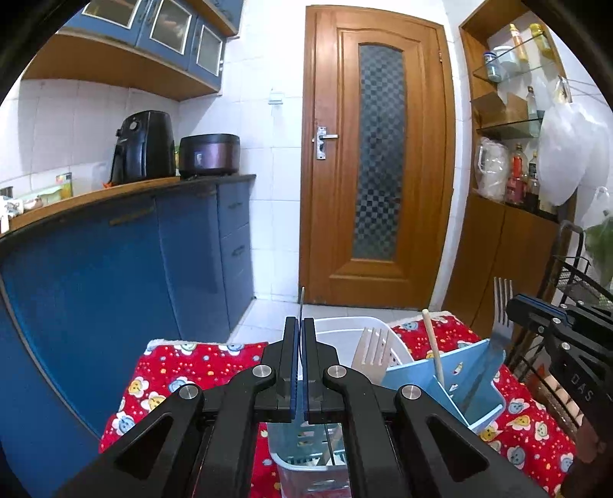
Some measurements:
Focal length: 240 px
<question>Depth reading at the wooden door seen at <379, 153>?</question>
<answer>111 cm</answer>
<question>Where along the depth axis is the caddy seen at <467, 387>, counting from the camera?</question>
<answer>16 cm</answer>
<question>Which of the spot at pixel <398, 164> and the spot at pixel <215, 452> is at the greater distance from the camera?</question>
<answer>the spot at pixel <398, 164></answer>
<question>Please tell me the depth of the spot at pixel <483, 274> as seen from the camera.</question>
<answer>84 cm</answer>
<question>From where the camera is, is the spot at pixel <268, 61> the more distant one compared to the spot at pixel <204, 402>? (yes/no)</question>
<answer>yes</answer>
<question>Let me know the depth of the spot at pixel <304, 462>.</question>
<answer>16 cm</answer>
